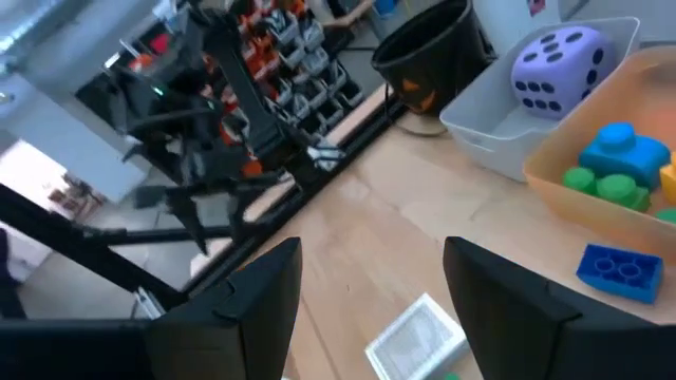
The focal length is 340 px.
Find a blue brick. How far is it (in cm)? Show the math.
Location: (623, 272)
Edge pixels: (614, 293), (625, 250)
Apparent size = √((625 - 614)² + (293 - 250)²) = 44 px
Actual size ≈ 3.5 cm
Depth = focal length × actual size / apparent size = 340 × 3.5 / 44 = 27.0 cm
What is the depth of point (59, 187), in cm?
435.0
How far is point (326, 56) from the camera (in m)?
2.157
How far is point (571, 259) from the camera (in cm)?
31.4
